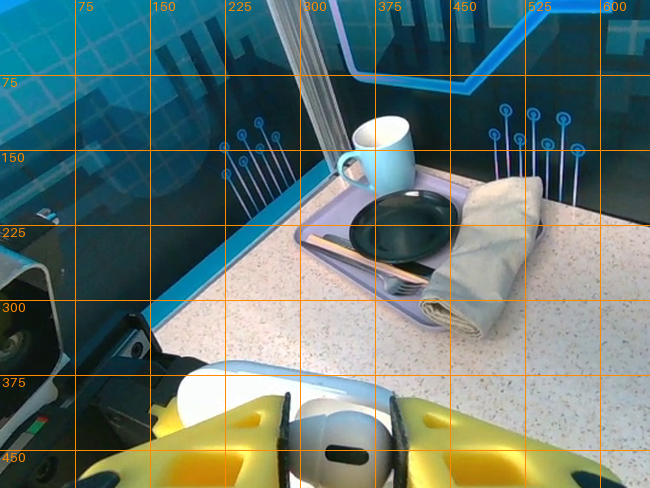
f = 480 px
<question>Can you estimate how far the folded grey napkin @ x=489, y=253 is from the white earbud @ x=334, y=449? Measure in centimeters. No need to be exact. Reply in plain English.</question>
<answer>Somewhere around 50 cm.</answer>
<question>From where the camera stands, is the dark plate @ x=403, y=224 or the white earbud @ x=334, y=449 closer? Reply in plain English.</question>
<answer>The white earbud sits closer.</answer>
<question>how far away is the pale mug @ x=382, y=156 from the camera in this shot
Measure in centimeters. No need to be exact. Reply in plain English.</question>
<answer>The camera is 67 cm from the pale mug @ x=382, y=156.</answer>
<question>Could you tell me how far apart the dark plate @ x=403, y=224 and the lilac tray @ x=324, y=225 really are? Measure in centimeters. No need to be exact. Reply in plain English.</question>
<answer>Approximately 13 cm.</answer>
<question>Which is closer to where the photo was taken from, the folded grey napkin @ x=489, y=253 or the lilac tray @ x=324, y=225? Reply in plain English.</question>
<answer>Going with the folded grey napkin.</answer>
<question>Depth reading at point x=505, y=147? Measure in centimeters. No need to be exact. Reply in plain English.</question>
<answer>64 cm.</answer>
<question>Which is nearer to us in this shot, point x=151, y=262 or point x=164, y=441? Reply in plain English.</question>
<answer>Point x=164, y=441 is closest.</answer>
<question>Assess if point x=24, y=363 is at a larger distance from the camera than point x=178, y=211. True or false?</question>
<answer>False</answer>
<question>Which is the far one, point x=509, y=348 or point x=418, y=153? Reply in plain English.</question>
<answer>Looks like point x=418, y=153.</answer>
